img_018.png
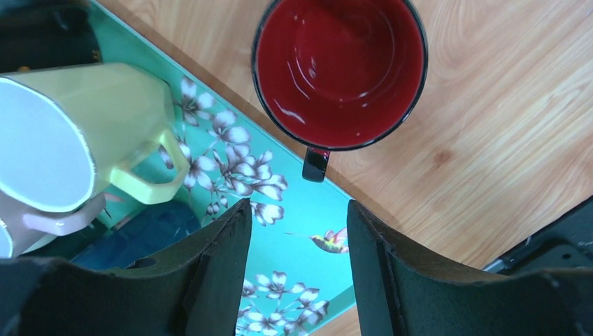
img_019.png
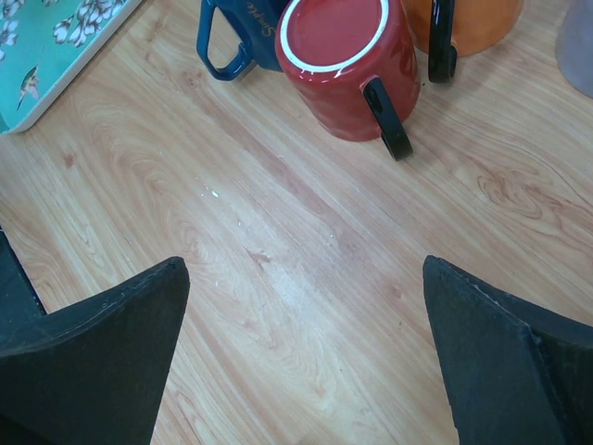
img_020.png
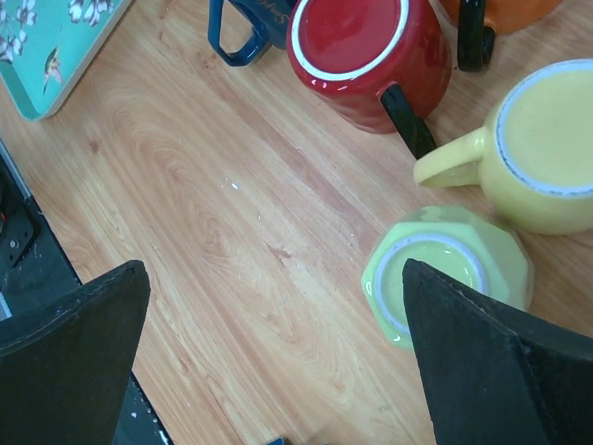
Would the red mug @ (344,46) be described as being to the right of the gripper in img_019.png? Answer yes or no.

Yes.

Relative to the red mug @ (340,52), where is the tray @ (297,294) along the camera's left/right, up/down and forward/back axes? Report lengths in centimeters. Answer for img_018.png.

Left by 3.3 cm, down by 23.2 cm, forward by 14.0 cm.

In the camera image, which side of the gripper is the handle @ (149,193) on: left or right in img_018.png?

Left.

